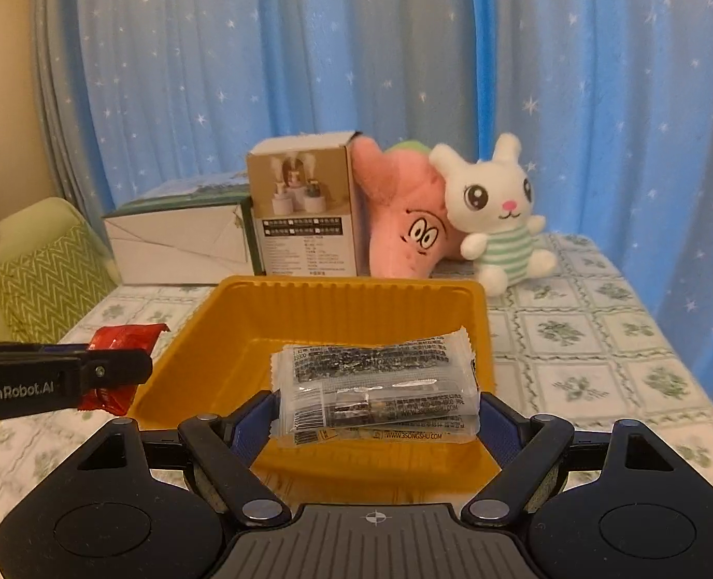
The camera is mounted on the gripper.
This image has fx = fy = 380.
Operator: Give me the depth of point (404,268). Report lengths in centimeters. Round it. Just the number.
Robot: 44
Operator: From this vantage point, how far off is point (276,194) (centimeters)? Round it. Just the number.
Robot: 48
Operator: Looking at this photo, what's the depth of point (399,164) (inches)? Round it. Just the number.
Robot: 19
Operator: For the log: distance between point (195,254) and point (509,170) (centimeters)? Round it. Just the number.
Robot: 44
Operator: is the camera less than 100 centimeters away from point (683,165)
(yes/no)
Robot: yes
